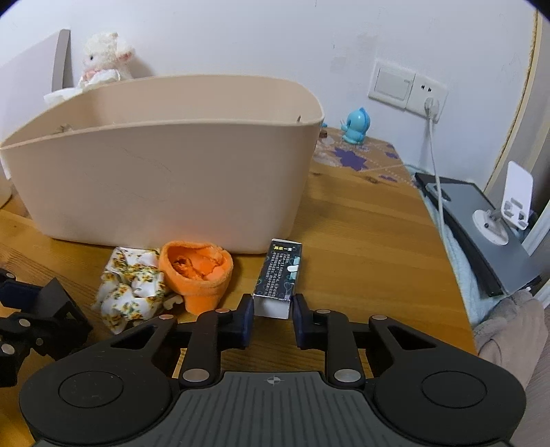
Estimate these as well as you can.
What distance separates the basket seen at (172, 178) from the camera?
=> In this image, the depth of the basket seen at (172, 178) is roughly 147 millimetres.
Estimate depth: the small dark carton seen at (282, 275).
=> The distance between the lens and the small dark carton seen at (282, 275) is 152 millimetres.
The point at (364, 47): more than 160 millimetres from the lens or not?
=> yes
